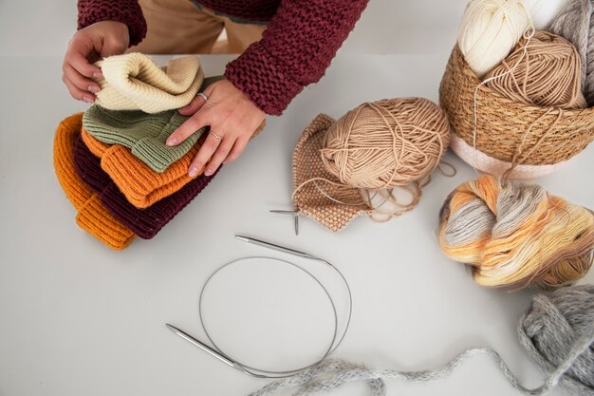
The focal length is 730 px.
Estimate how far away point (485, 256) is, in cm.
105.9
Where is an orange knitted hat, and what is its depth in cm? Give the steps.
Location: (140, 172)
Edges: (102, 168), (254, 136)
Span in the image = sqrt((254 - 102)**2 + (168 - 136)**2) = 155 px
Actual span ~ 22.2 cm
Distance = focal length * actual span / span in the image = 730 * 22.2 / 155 = 104.6 cm
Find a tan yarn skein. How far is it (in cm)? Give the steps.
Location: (386, 142)
Edges: (322, 160), (449, 125)
Span in the image = sqrt((449 - 322)**2 + (160 - 125)**2) = 132 px
Actual span ~ 20.7 cm
Distance = focal length * actual span / span in the image = 730 * 20.7 / 132 = 114.5 cm
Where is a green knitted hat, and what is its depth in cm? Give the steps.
Location: (142, 132)
Edges: (83, 124), (198, 138)
Span in the image = sqrt((198 - 83)**2 + (138 - 124)**2) = 116 px
Actual span ~ 17.1 cm
Distance = focal length * actual span / span in the image = 730 * 17.1 / 116 = 107.6 cm
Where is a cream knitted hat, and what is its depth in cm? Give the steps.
Location: (147, 83)
Edges: (99, 84), (203, 79)
Span in the image = sqrt((203 - 99)**2 + (84 - 79)**2) = 104 px
Actual span ~ 15.2 cm
Distance = focal length * actual span / span in the image = 730 * 15.2 / 104 = 106.7 cm
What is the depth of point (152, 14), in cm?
142.1
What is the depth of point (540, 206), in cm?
105.0
